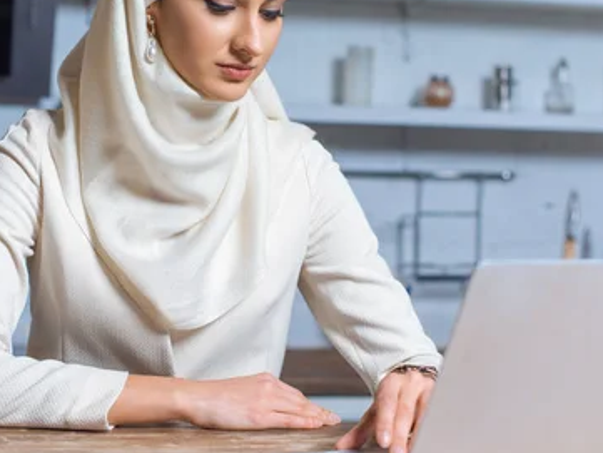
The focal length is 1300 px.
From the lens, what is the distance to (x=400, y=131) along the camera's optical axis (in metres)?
3.60

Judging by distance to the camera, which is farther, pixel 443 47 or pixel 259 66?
pixel 443 47

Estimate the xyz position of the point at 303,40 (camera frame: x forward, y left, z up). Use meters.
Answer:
(3.50, 0.00, 0.50)

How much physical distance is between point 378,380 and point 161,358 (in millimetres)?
277

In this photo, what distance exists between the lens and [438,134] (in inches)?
143

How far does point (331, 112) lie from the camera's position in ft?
10.8

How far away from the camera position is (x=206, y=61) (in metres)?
1.56

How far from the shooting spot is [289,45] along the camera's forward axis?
3.49 metres

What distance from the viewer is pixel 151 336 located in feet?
5.30

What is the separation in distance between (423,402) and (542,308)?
404 mm

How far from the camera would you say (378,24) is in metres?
3.56

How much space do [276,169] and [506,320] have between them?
2.62ft

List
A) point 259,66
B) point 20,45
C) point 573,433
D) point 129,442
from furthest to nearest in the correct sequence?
point 20,45, point 259,66, point 129,442, point 573,433

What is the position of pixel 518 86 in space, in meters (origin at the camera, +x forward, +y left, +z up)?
(3.66, -0.61, 0.40)

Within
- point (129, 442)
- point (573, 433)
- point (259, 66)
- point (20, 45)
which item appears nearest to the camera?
point (573, 433)

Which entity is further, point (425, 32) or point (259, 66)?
point (425, 32)

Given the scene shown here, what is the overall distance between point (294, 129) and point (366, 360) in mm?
337

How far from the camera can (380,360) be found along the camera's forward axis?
5.42 ft

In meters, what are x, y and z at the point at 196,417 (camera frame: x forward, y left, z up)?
(1.36, 0.11, -0.20)

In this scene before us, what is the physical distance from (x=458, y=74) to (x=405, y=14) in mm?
227

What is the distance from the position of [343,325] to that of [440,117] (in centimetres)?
174

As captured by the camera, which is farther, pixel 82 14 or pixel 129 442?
pixel 82 14

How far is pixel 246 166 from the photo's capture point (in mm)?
1676
